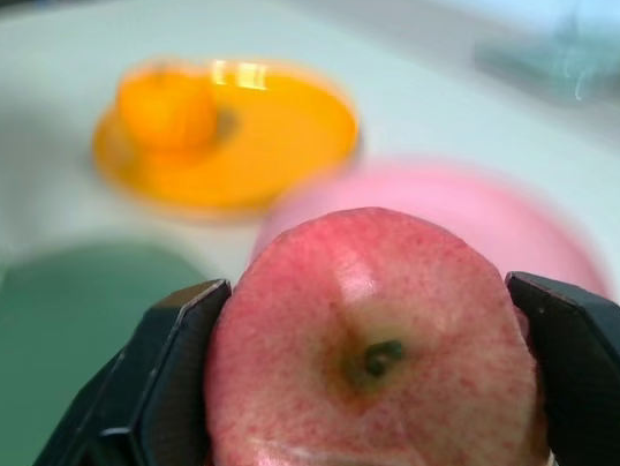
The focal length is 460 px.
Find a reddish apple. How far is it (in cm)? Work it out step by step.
Pixel: (375, 403)
Edges: (205, 373), (535, 373)
Span in the image = 535 - 205 = 330 px
Real span ~ 5.4 cm
Distance from the camera = focal length * real span / span in the image = 460 * 5.4 / 330 = 7.5 cm
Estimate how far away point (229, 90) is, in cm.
40.1
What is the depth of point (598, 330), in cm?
6.7
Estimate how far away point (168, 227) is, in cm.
29.2
